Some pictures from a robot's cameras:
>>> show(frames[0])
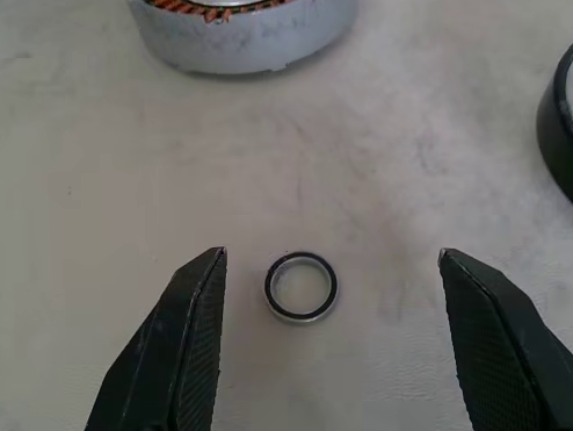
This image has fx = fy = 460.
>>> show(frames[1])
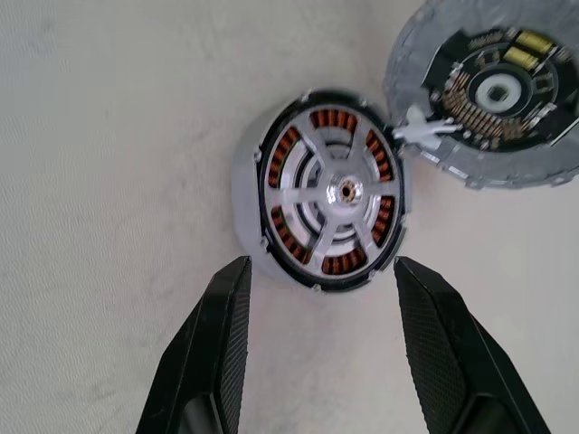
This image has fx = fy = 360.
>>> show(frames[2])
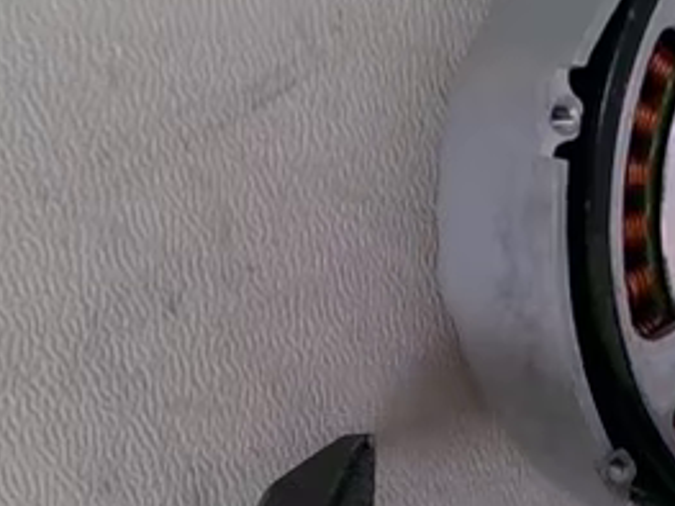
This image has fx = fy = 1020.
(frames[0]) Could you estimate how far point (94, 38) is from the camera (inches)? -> 7.2 inches
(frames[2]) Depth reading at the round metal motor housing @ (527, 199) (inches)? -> 3.8 inches
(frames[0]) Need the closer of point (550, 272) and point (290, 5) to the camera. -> Point (550, 272)
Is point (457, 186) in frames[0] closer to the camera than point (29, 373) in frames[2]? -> Nope
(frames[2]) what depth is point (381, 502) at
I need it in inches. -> 4.4 inches
